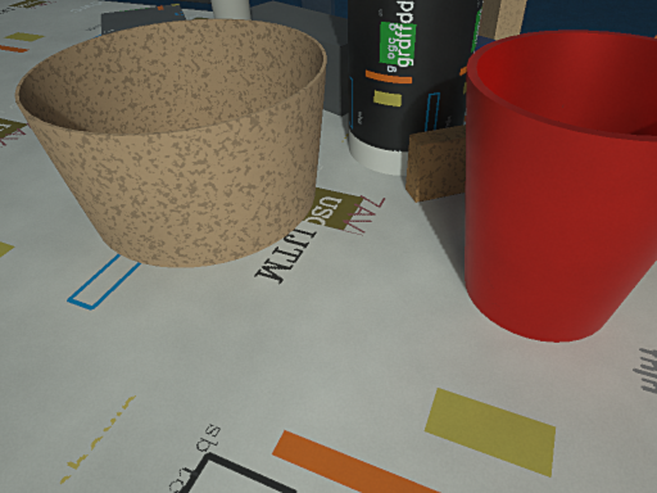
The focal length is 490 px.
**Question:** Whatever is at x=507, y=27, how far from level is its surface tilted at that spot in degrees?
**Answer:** 90 deg

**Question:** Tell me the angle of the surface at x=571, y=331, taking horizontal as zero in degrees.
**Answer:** 82 deg

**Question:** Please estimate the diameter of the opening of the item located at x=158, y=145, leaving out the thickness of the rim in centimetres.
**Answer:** 13.1 centimetres

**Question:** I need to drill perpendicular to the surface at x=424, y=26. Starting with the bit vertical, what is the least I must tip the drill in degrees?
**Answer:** 90 deg

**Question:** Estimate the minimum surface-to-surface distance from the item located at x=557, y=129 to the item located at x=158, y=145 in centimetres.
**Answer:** 6.4 centimetres

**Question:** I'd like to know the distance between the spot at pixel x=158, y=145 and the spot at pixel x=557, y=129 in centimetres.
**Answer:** 12.9 centimetres

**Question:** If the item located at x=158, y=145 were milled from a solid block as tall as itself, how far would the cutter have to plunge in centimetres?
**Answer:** 6.3 centimetres

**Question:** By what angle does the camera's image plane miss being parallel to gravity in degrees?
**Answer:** 41 deg

